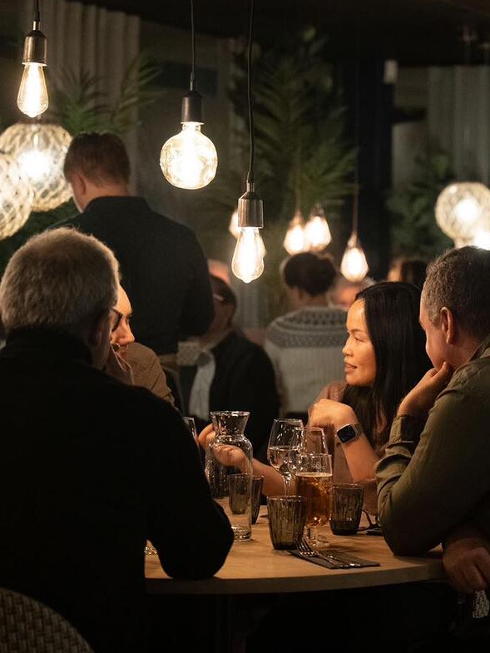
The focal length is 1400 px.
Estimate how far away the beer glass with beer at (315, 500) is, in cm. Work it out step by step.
Edge pixels: (314, 453), (314, 548)
Real size ≈ 22.1 cm
Apparent size = 548 - 453 = 95 px
Distance from the camera = focal length * real size / apparent size = 1400 * 22.1 / 95 = 325.7 cm
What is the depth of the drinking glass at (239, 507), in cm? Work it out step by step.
Edge pixels: (239, 473), (239, 540)
Real size ≈ 15.6 cm
Apparent size = 540 - 473 = 67 px
Distance from the camera = focal length * real size / apparent size = 1400 * 15.6 / 67 = 326.0 cm
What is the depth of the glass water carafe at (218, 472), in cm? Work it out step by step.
Edge pixels: (226, 410), (226, 499)
Real size ≈ 21.0 cm
Apparent size = 499 - 410 = 89 px
Distance from the camera = focal length * real size / apparent size = 1400 * 21.0 / 89 = 330.3 cm
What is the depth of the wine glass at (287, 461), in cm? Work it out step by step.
Edge pixels: (301, 420), (285, 494)
Real size ≈ 18.6 cm
Apparent size = sqrt((301 - 285)^2 + (494 - 420)^2) = 76 px
Distance from the camera = focal length * real size / apparent size = 1400 * 18.6 / 76 = 342.6 cm
